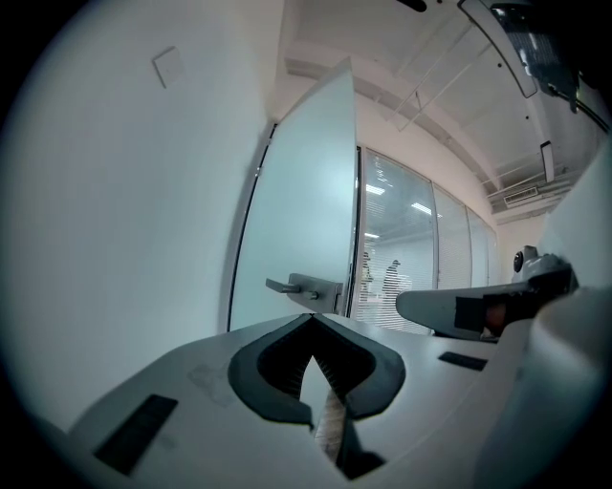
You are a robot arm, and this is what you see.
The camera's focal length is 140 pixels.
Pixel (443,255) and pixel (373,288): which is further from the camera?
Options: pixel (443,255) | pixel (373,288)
pixel (443,255)

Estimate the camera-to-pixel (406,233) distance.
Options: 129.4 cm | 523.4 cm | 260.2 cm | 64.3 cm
129.4 cm

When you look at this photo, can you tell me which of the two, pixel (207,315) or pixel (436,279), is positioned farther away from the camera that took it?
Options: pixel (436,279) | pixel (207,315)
pixel (436,279)

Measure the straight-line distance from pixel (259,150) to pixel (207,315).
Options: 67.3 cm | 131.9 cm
131.9 cm

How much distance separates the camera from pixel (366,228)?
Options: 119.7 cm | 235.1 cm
119.7 cm

